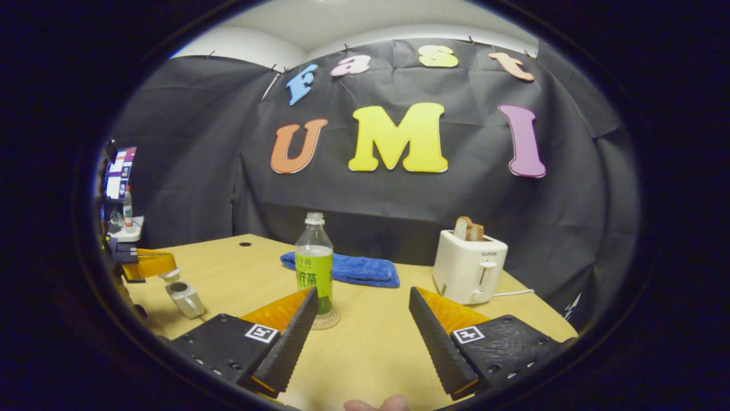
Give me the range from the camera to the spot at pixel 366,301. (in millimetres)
That's 376 millimetres.
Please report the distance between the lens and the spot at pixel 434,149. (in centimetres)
Looks like 56.2 centimetres.
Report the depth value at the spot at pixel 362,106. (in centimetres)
Its depth is about 68.6 centimetres.
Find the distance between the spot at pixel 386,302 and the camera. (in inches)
Approximately 14.7 inches.
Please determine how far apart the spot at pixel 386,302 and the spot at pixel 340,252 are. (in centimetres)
Straight line: 36.2 centimetres.
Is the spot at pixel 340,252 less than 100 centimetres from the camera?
yes
